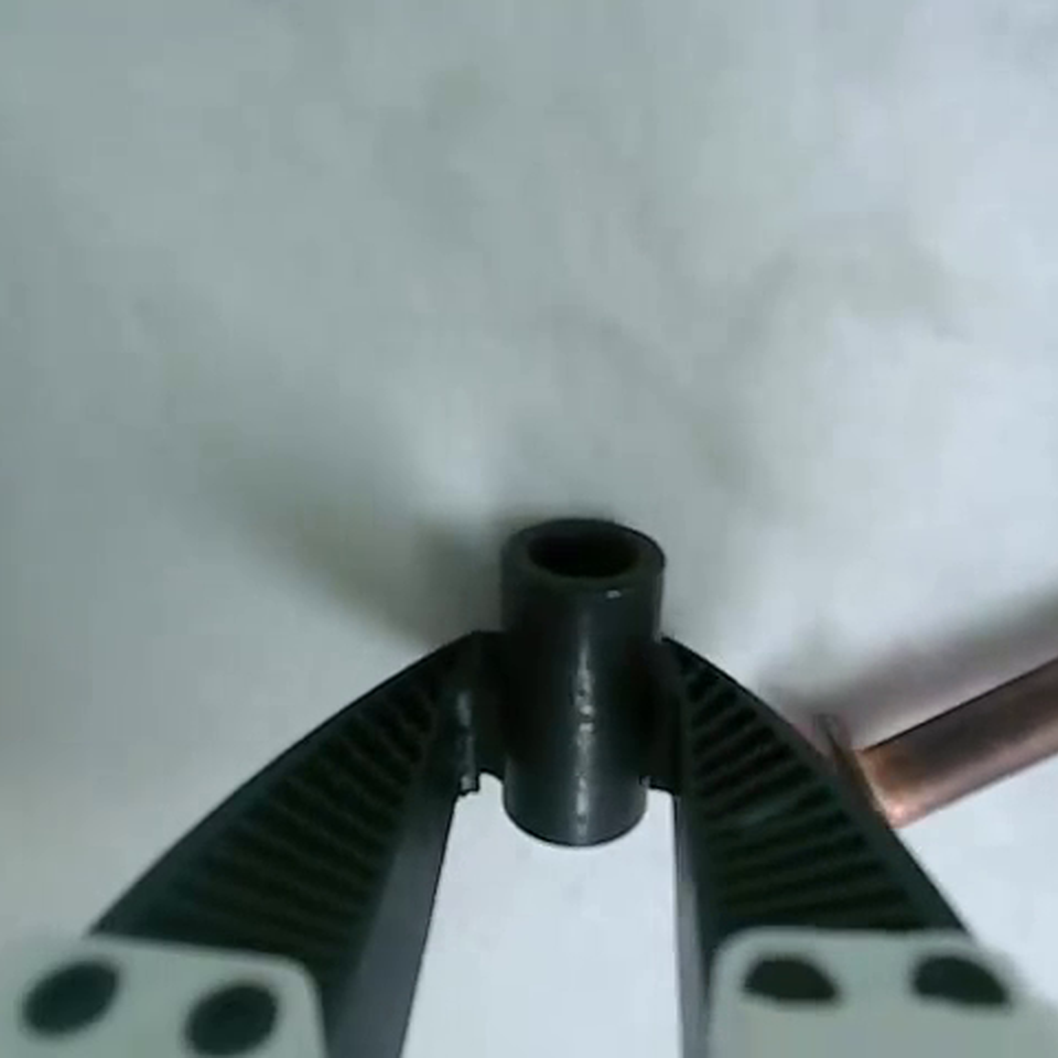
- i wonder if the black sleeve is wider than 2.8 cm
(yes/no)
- no
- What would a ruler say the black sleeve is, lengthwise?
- 4.0 cm
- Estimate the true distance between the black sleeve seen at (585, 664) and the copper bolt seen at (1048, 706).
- 5.0 cm
